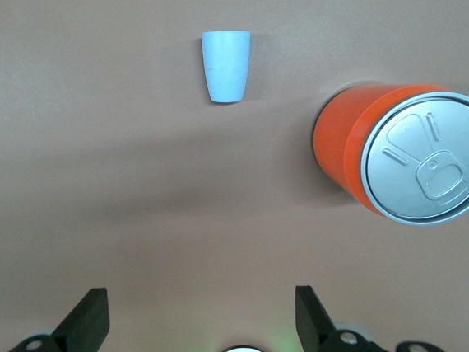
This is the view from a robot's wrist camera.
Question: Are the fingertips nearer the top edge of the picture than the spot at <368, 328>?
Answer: Yes.

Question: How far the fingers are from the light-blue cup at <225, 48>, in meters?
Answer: It measures 0.404m.

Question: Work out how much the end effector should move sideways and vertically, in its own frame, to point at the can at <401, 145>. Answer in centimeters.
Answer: Move 22.3cm to the right and 7.0cm up.

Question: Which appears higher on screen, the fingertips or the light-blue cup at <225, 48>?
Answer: The light-blue cup at <225, 48> is higher in the frame.

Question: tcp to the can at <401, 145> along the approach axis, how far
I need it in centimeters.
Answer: The can at <401, 145>: 21.7cm.

